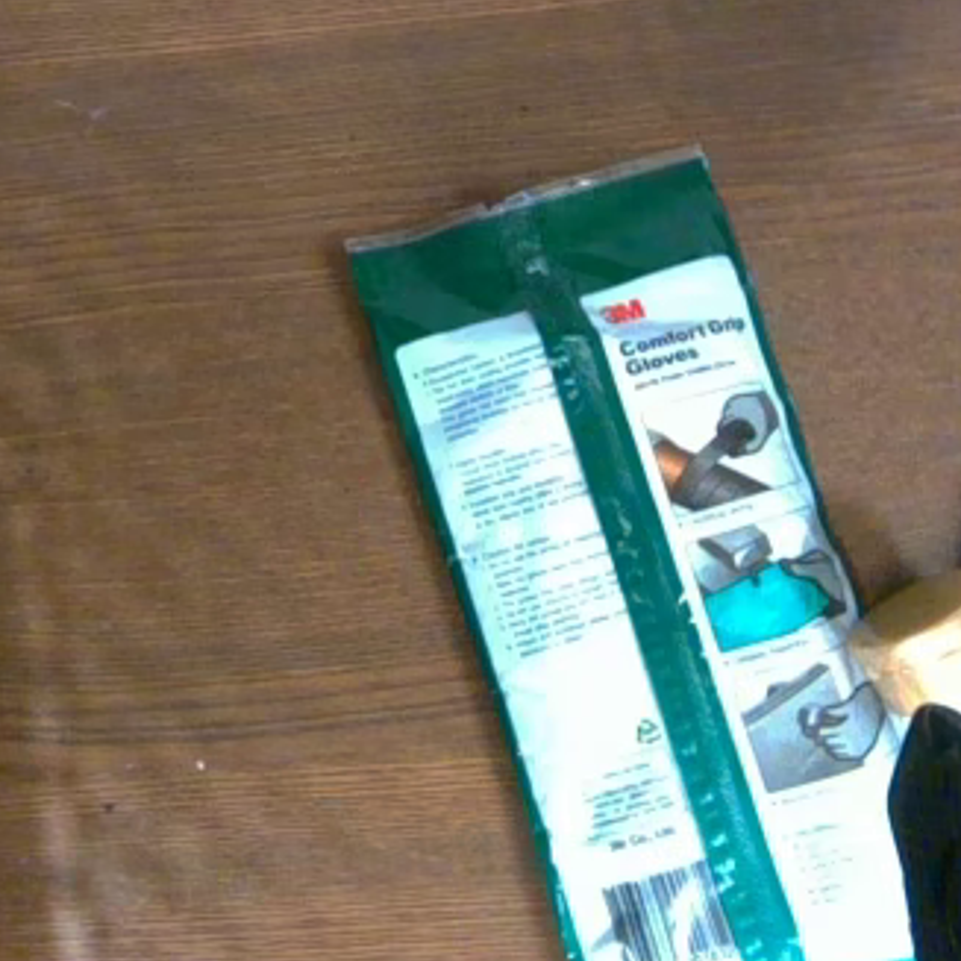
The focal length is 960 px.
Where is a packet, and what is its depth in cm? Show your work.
Pixel: (598, 418)
Edge pixels: (482, 653), (832, 542)
Apparent span = √((832 - 482)² + (653 - 542)²) = 367 px
Physical span ≈ 12.7 cm
Distance = focal length · physical span / apparent span = 960 · 12.7 / 367 = 33.2 cm
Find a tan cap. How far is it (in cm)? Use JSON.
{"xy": [941, 639], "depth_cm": 29.4}
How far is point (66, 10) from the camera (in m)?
0.394
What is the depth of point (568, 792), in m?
0.323
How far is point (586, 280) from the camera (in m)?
0.351
